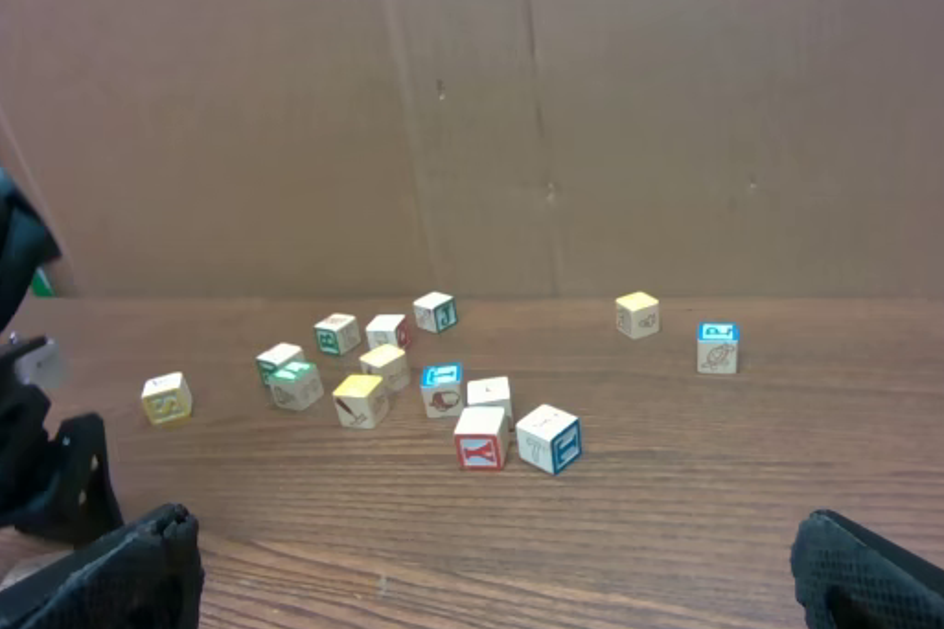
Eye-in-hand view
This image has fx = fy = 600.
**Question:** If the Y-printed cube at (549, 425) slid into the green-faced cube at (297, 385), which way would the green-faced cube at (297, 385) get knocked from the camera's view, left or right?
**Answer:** Left.

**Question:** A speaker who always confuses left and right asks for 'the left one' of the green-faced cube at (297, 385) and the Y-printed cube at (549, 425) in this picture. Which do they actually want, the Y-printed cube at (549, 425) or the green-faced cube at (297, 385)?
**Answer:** The Y-printed cube.

